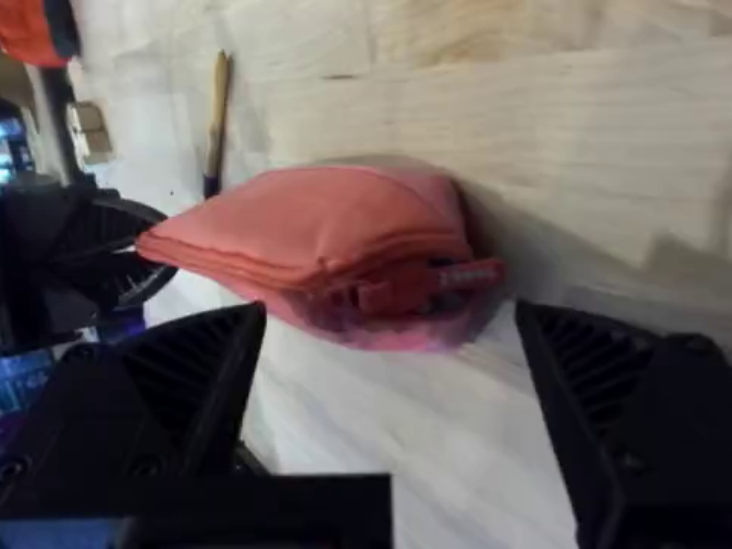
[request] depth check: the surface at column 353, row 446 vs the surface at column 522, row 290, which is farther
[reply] The surface at column 353, row 446, it's more distant.
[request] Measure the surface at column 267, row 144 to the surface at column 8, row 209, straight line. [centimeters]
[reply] Roughly 16.5 centimetres.
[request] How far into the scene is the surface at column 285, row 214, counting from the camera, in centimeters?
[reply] I'd say 24.3 centimetres.
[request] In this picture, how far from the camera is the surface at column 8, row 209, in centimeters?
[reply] The surface at column 8, row 209 sits about 35.3 centimetres away.
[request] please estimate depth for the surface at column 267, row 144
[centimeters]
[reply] Roughly 38.1 centimetres from the viewpoint.
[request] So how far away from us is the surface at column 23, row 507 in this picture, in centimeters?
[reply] That's 10.2 centimetres.
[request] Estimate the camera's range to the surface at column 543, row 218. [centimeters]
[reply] 20.6 centimetres.
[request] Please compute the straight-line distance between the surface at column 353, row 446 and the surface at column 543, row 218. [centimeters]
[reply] Around 25.2 centimetres.
